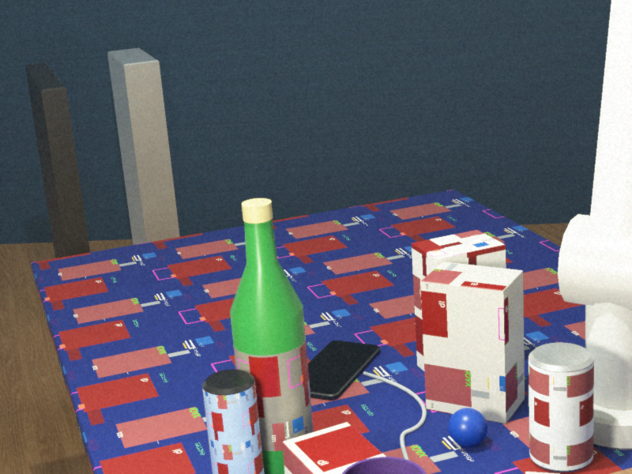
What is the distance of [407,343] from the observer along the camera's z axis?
4.833 feet

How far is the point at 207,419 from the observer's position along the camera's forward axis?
1.101 meters

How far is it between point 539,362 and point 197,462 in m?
0.394

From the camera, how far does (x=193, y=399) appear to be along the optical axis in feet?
4.464

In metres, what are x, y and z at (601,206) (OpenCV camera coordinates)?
(0.300, -0.032, 1.144)

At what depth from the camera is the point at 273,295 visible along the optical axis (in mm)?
1101

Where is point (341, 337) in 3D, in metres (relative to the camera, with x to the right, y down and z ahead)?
(0.035, 0.139, 1.507)

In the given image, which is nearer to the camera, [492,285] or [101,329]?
[492,285]

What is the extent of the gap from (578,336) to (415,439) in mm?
345

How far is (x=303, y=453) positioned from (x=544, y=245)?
83.6cm

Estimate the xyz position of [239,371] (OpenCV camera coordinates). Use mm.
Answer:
(-78, 138, 1114)

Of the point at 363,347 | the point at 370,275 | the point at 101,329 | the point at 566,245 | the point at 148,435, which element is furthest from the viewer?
the point at 370,275

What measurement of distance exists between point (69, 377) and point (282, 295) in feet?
1.542

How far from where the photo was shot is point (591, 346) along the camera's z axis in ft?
3.887

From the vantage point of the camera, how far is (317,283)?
67.44 inches

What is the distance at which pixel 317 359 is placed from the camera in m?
1.424

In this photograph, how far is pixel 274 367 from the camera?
3.652 ft

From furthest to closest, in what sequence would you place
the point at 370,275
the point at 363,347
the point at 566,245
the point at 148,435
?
the point at 370,275
the point at 363,347
the point at 148,435
the point at 566,245

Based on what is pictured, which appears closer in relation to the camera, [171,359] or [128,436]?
[128,436]

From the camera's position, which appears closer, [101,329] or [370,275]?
[101,329]

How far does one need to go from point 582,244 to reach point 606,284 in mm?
48

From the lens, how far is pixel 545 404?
3.660ft

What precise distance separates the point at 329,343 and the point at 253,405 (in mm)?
384
